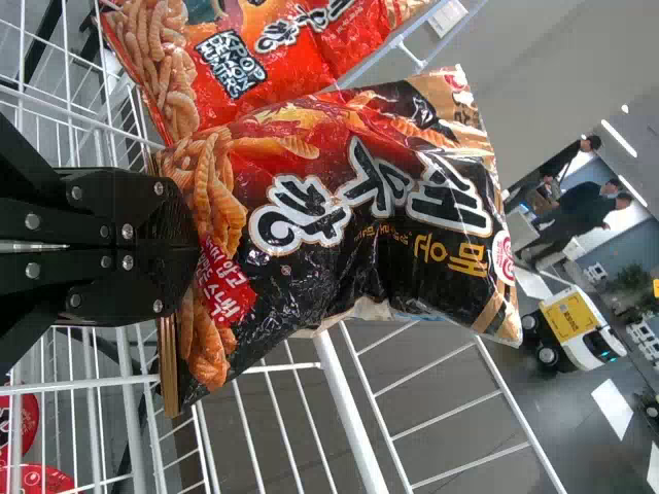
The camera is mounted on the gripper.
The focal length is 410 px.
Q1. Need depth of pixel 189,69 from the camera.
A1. Approx. 28.1 cm

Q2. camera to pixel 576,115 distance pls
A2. Approx. 161.7 cm

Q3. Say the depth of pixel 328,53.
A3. Approx. 28.8 cm

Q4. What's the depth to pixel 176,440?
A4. Approx. 37.0 cm

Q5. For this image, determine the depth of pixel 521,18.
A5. Approx. 126.6 cm

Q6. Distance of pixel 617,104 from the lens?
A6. Approx. 164.7 cm

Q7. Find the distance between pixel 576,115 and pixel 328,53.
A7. Approx. 169.3 cm

